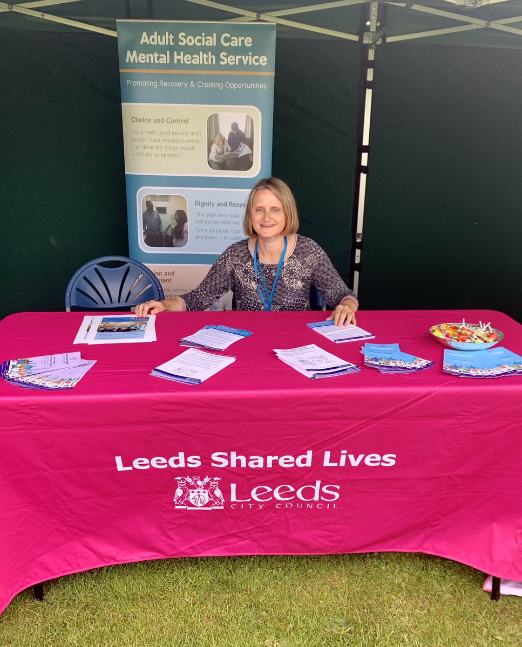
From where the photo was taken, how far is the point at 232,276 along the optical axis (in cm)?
232

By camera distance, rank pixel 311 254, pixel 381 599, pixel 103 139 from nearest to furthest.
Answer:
pixel 381 599, pixel 311 254, pixel 103 139

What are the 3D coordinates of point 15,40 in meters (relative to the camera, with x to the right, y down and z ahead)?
(-1.64, -1.89, 3.29)

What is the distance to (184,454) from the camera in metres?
1.37

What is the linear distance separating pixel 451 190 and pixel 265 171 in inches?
60.8

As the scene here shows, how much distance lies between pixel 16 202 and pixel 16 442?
2.88 m

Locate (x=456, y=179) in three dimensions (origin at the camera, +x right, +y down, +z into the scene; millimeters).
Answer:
(1489, -1096, 3760)

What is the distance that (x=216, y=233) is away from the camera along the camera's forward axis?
329 cm

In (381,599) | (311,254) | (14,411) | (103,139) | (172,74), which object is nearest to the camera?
(14,411)

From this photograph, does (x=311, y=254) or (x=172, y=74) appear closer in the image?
(x=311, y=254)

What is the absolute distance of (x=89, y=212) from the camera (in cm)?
372

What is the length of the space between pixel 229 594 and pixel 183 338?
823mm

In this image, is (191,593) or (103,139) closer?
(191,593)

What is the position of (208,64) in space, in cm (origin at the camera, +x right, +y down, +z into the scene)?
(-32, -157, 298)

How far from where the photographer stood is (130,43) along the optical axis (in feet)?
9.62

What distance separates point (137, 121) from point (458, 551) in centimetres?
287

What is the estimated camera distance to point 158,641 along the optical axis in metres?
1.37

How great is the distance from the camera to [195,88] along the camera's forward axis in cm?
303

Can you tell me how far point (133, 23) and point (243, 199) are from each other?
1.19 m

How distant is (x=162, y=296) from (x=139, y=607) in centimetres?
142

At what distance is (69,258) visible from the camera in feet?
12.4

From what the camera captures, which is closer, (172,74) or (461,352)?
(461,352)

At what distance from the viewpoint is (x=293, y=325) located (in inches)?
74.3
